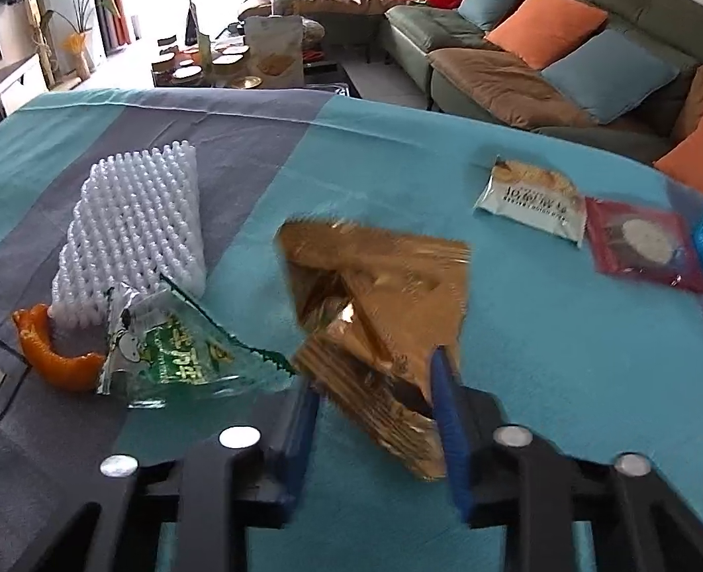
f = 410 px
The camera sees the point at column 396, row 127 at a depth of 25.2cm.
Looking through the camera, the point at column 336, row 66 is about 112.3cm away.
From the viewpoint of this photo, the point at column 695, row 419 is 12.7cm away.
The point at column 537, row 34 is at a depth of 128.8cm.
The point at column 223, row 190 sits 21.3cm from the camera.
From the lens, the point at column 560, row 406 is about 13.9cm away.
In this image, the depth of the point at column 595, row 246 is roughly 19.2cm.
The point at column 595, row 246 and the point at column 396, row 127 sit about 14.5cm from each other.
